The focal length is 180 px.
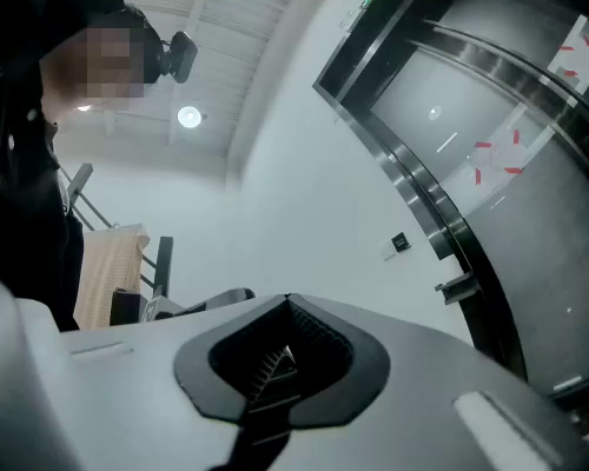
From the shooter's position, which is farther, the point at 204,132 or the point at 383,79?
the point at 204,132

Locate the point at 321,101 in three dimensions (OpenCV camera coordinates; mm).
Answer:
(323, -1569, 1743)

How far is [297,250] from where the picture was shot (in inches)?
75.63

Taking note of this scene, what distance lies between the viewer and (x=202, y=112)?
4.01m

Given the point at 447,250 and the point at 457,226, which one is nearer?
the point at 447,250

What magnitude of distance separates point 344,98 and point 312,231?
1.31 m

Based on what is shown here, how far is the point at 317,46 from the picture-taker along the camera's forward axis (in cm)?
191.3

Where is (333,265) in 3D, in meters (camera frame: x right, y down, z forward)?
(0.314, 0.243, 1.414)

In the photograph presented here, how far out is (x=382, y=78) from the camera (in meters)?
1.14

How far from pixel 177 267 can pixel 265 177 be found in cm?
247.1

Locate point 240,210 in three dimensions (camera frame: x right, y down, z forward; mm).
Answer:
(-1358, -624, 4358)

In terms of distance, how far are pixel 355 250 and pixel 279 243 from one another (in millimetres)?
1224

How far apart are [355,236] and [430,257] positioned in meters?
0.54

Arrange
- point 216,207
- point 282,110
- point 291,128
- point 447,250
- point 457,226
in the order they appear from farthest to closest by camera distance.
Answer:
point 216,207, point 282,110, point 291,128, point 457,226, point 447,250

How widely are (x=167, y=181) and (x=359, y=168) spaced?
181.99 inches

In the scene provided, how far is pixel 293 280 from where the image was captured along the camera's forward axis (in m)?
1.90

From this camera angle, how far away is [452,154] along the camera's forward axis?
788mm

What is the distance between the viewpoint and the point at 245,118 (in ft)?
13.83

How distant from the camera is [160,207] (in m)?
3.48

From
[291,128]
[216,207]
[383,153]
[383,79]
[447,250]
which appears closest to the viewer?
[447,250]

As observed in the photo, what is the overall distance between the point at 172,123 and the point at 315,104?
4.72m

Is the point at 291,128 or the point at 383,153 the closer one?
the point at 383,153

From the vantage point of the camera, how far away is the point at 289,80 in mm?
2729
